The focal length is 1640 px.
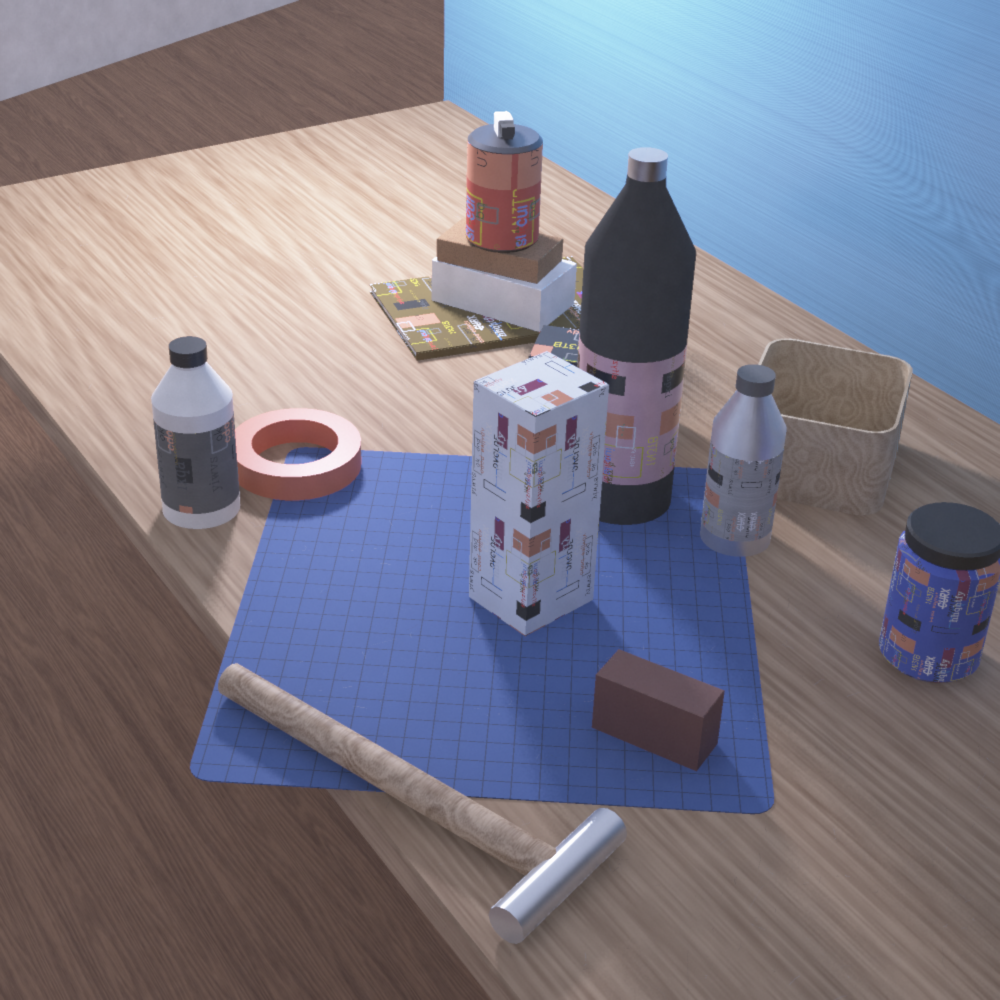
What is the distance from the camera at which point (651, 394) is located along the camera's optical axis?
131.6 cm

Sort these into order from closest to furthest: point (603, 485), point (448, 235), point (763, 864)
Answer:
point (763, 864)
point (603, 485)
point (448, 235)

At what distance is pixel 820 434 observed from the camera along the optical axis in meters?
1.377

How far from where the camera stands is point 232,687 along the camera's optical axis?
1.163 m

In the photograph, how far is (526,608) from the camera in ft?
4.058

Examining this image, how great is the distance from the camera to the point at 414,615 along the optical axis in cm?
127.1

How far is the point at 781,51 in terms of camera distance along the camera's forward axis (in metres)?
1.653

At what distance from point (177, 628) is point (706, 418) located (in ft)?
3.177

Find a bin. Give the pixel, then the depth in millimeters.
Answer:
(842,399), 1510 millimeters

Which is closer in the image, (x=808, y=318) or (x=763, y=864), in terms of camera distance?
(x=763, y=864)

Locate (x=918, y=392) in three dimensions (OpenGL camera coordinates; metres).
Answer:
(0.406, 0.104, -1.591)

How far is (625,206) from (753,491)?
0.249 m

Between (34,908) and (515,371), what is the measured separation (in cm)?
97.0

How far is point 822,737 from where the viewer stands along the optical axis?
1.167 m

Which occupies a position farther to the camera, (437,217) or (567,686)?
(437,217)

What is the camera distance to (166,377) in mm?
1312

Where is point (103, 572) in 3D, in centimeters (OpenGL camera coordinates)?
(-56.3, -10.3, -233.0)

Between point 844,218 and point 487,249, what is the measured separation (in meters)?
0.359
